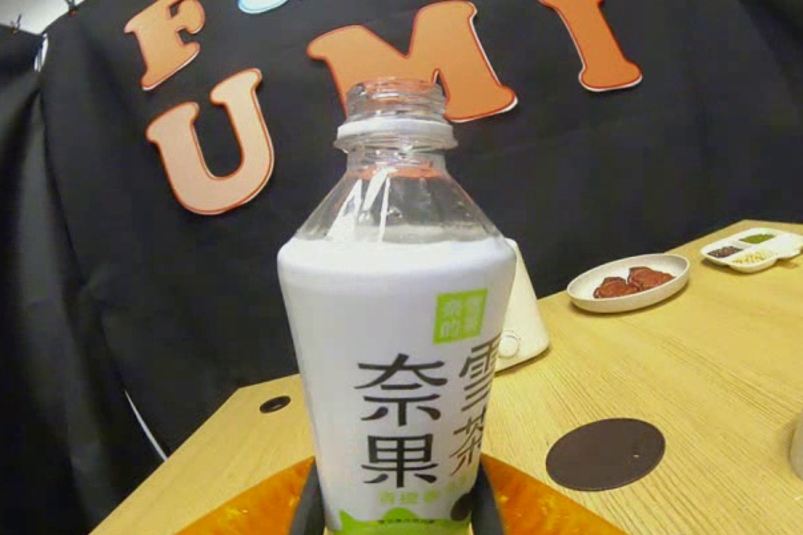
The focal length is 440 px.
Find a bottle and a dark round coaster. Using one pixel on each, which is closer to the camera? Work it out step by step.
Bottle: pixel (396, 265), depth ≈ 8.2 cm
Dark round coaster: pixel (609, 451), depth ≈ 24.2 cm
Comparison: 8.2 < 24.2
Closer to the camera: bottle
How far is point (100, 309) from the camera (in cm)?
77.1
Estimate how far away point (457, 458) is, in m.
0.102
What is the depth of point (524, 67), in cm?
71.3
